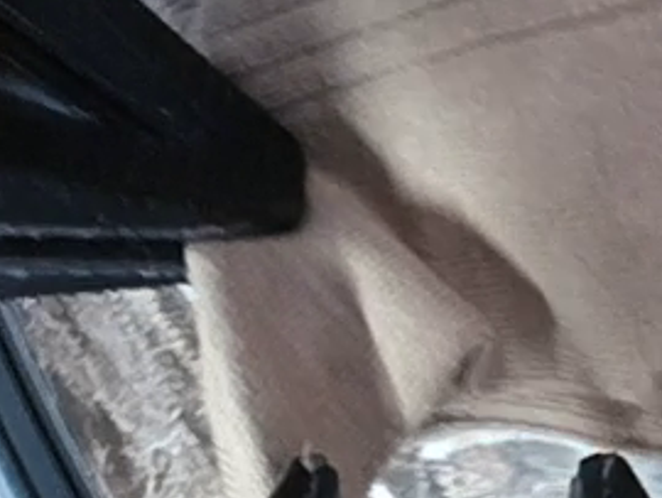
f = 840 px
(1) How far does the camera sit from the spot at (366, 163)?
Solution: 10.9 centimeters
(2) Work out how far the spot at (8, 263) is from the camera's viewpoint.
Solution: 9.1 centimeters
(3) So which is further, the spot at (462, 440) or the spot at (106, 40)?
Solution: the spot at (462, 440)
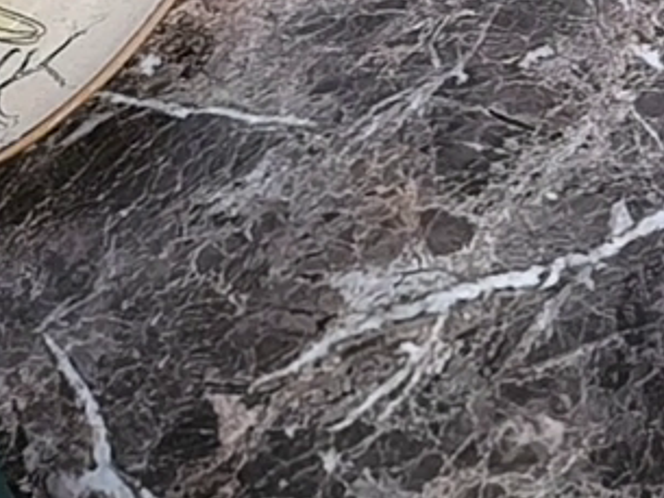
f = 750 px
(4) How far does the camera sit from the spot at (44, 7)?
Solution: 24.8 centimeters
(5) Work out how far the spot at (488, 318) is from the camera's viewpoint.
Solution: 21.7 centimeters
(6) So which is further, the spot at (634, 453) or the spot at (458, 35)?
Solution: the spot at (458, 35)
